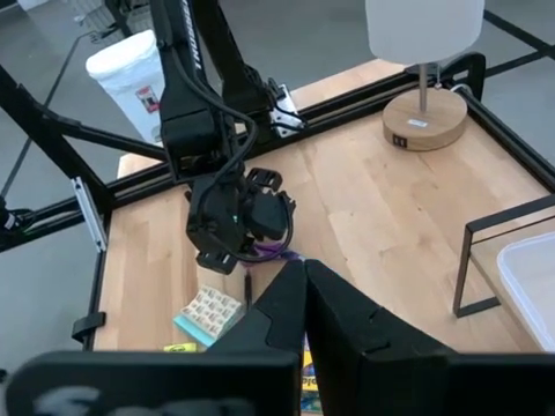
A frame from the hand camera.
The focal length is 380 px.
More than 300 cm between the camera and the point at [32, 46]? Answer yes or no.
Yes.
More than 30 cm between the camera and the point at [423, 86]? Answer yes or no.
Yes.
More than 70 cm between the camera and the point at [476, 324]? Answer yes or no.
No.
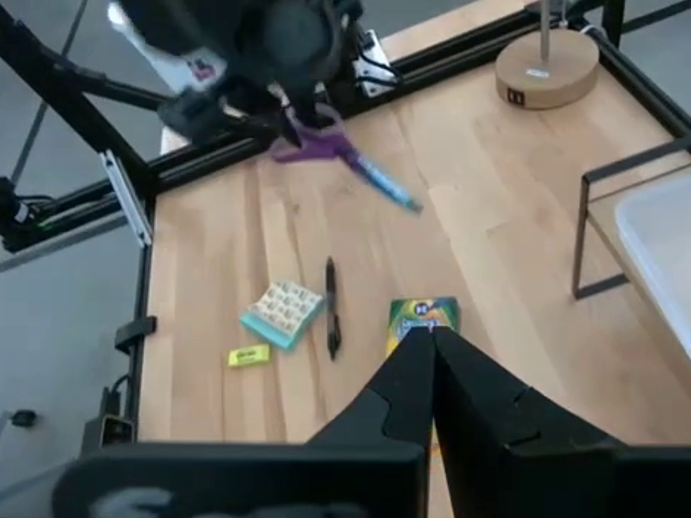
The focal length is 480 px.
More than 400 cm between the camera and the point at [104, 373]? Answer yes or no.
No.
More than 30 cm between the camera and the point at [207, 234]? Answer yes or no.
Yes.
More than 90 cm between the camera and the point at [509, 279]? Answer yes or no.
No.
